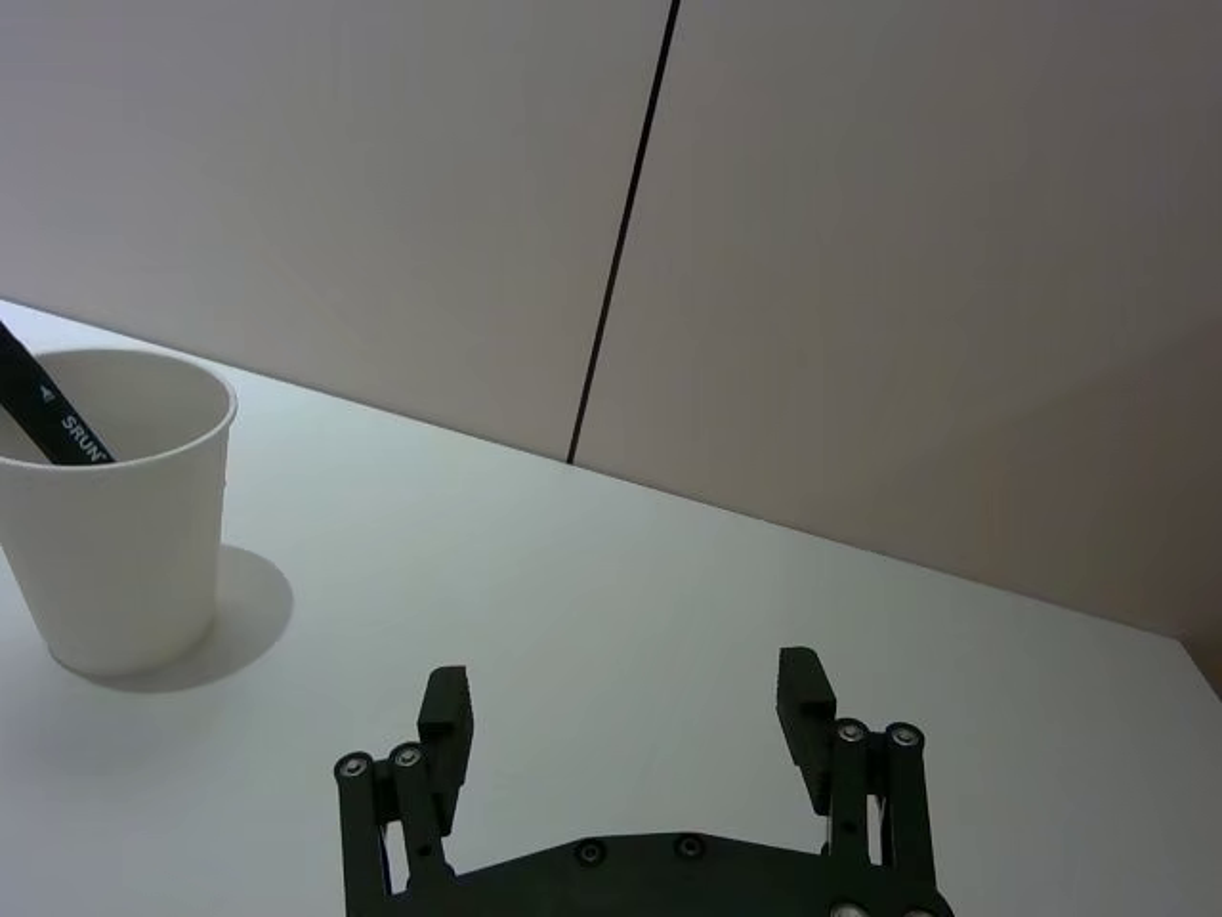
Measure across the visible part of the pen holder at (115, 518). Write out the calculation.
Actual span ≈ 13.3 cm
Edges: (92, 677), (125, 350)
Apparent span = √((125 - 92)² + (677 - 350)²) = 329 px
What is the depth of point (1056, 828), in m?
0.36
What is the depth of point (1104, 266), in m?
0.38
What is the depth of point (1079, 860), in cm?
34.4
